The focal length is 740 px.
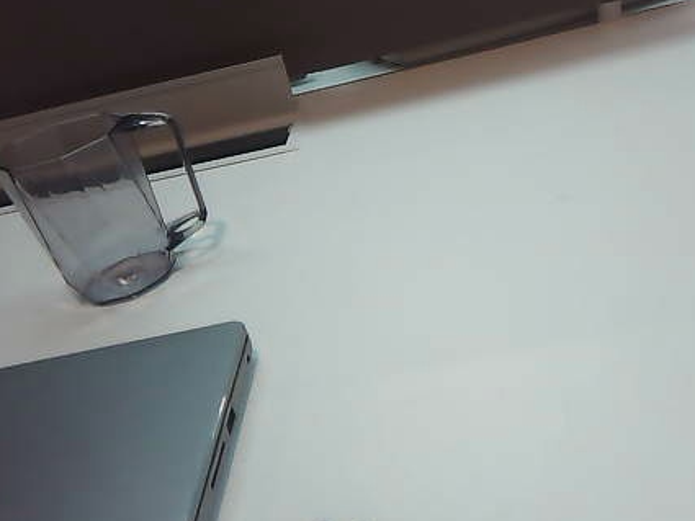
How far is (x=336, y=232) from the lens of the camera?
496mm

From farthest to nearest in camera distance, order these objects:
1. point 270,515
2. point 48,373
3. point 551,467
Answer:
point 48,373 → point 270,515 → point 551,467

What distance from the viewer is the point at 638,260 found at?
375 mm

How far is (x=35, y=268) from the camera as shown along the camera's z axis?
58.0cm

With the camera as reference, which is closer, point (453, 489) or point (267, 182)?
point (453, 489)

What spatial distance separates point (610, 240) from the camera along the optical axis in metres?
0.396

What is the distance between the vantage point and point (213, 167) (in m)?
0.666

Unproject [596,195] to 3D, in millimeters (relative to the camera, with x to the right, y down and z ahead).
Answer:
(152, -40, 444)

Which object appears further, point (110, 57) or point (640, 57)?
point (110, 57)

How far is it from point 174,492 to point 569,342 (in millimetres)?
182

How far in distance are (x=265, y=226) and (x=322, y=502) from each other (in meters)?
0.270

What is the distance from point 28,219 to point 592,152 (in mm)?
361

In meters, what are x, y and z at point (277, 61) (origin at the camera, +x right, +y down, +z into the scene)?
(-0.066, -0.190, 0.719)

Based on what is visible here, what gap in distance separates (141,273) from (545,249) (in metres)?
0.257

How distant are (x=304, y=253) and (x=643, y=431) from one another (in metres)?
0.256

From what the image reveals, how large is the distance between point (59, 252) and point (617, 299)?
0.329m

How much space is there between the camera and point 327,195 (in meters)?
0.552

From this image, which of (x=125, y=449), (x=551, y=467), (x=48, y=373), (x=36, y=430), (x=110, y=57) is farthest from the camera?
(x=110, y=57)

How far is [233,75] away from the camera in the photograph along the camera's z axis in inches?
28.56

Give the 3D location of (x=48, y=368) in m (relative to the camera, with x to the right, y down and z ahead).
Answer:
(-0.154, 0.056, 0.403)

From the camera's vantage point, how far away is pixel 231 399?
1.143 ft

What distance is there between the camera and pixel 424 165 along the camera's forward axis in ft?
1.800

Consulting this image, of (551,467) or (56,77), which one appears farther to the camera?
(56,77)
